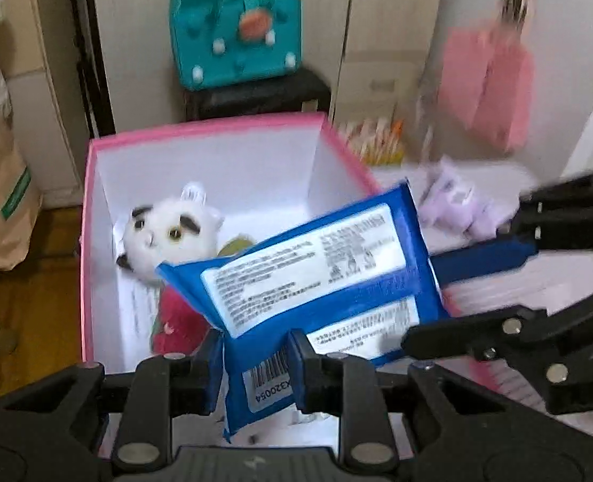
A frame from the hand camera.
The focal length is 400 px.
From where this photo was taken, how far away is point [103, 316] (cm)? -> 22.8
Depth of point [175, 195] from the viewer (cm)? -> 35.3
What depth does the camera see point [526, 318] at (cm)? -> 12.6
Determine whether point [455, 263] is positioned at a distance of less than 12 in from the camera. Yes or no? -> yes
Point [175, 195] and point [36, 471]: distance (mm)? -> 326
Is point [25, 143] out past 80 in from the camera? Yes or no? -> no
